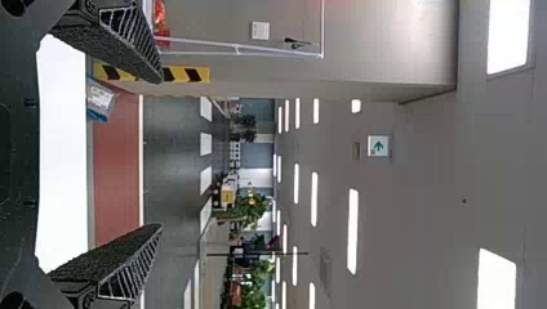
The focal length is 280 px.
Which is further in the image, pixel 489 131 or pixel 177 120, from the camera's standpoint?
pixel 177 120

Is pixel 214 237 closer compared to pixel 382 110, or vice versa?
pixel 382 110

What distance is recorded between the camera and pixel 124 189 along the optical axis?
258.6cm

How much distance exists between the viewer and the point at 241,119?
13458mm

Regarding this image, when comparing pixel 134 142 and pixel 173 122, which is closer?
pixel 134 142

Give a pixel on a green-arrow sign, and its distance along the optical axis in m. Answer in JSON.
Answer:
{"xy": [378, 147], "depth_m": 3.099}

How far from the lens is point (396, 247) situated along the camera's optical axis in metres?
3.036

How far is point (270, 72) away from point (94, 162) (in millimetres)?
1462

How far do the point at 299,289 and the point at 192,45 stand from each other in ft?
26.052

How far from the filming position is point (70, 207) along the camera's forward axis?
17.89 inches

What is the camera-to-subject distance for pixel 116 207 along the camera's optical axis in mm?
2444

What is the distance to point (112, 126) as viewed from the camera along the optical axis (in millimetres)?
2329

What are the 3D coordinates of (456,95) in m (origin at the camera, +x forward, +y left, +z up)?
(2.161, -1.422, 0.449)

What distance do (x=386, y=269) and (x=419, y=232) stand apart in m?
0.880

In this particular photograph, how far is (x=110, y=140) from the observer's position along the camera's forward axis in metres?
2.292

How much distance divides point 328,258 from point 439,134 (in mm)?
3924

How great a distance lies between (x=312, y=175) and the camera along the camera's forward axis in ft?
22.533

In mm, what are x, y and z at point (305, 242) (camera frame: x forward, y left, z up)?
(7727, -869, -2479)
